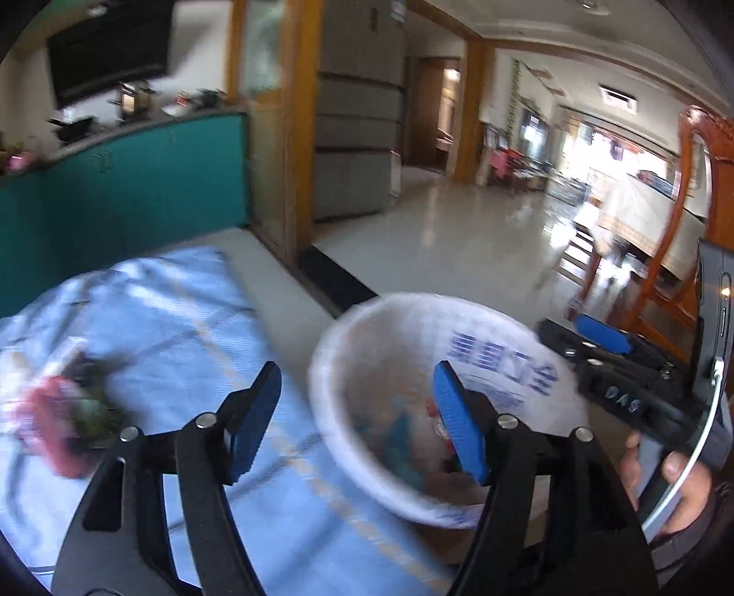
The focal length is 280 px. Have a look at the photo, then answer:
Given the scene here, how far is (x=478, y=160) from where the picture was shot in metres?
3.52

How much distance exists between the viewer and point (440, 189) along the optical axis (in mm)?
3065

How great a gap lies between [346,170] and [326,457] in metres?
1.81

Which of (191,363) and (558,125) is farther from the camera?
(558,125)

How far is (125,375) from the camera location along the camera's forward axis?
18.6 centimetres

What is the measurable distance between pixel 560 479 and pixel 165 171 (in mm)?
1724

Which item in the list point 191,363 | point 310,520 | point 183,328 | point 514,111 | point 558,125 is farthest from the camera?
point 558,125

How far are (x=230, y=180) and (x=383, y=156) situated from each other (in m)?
1.05

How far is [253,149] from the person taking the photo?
1.34m

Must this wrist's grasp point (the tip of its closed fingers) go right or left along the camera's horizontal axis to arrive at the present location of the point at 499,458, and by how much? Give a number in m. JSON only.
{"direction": "right", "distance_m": 0.041}

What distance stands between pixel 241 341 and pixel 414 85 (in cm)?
495.6

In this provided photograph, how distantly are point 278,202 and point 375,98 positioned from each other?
1032mm

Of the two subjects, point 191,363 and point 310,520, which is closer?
point 310,520

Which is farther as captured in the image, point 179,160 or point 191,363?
point 179,160

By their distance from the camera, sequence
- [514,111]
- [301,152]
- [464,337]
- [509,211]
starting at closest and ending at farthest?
[464,337], [301,152], [509,211], [514,111]

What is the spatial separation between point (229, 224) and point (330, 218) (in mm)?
676

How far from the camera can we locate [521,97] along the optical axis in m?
3.31

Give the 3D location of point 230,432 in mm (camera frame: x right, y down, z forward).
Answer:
(-36, 40, 69)

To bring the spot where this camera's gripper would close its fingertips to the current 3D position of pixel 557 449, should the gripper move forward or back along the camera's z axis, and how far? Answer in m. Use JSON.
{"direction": "back", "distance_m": 0.070}

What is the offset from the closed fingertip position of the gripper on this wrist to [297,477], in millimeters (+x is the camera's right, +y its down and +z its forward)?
(-37, 80, 18)

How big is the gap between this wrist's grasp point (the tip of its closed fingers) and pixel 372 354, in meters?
0.19

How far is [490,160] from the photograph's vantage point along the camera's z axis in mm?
3309

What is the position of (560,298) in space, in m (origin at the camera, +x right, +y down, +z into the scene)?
(1.198, 0.019, 1.339)

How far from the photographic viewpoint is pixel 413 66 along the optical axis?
133.70 inches

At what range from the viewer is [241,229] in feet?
5.50

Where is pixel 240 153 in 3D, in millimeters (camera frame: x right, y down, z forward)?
(-673, -825, 1395)

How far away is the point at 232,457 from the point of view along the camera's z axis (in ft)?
0.21
